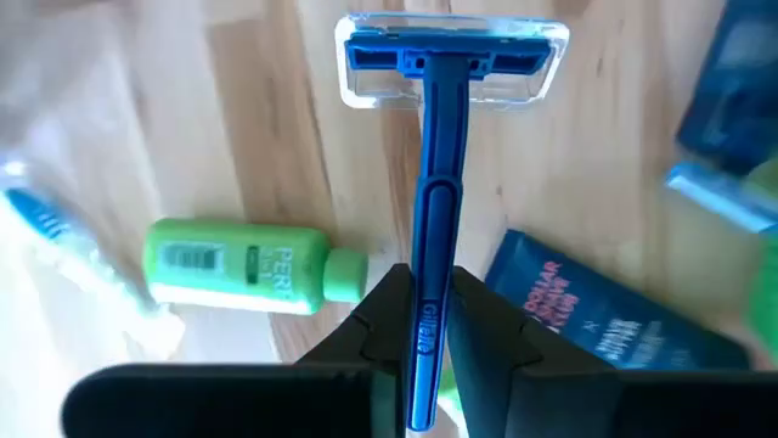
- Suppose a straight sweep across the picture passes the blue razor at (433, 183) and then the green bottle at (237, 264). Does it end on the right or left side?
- left
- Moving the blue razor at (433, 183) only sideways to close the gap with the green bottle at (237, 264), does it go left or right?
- left
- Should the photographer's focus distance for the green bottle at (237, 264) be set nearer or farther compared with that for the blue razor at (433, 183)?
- farther
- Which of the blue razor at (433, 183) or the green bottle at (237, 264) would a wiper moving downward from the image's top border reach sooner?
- the blue razor
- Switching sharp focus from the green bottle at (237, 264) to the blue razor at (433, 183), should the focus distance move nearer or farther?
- nearer
